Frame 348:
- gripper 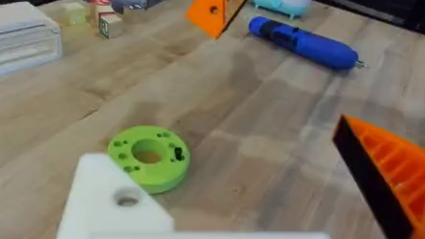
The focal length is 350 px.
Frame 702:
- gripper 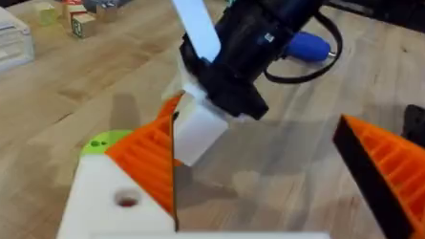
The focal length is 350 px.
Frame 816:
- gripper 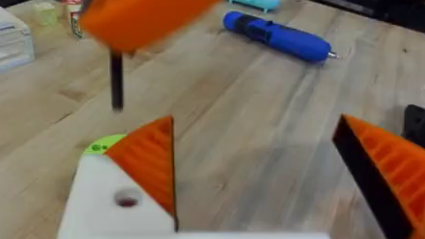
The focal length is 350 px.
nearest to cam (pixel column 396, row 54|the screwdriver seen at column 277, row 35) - the screwdriver seen at column 277, row 35
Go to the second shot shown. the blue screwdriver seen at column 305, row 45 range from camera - 62.6 cm
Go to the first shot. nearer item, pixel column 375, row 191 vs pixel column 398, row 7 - pixel column 375, row 191
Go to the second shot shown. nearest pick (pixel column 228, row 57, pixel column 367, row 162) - pixel column 367, row 162
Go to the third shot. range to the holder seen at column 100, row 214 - 10.3 cm
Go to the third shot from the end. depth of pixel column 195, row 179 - 37.7 cm
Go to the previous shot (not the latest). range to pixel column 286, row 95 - 54.3 cm
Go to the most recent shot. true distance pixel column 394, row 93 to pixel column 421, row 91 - 5.9 cm
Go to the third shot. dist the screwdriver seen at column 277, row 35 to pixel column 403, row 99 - 22.8 cm
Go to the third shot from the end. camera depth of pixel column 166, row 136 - 39.7 cm
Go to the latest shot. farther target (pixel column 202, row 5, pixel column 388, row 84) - pixel column 388, row 84
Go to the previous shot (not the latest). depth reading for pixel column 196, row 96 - 26.9 cm
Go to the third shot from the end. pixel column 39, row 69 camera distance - 48.0 cm
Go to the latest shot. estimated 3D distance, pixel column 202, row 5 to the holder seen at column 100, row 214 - 6.8 cm
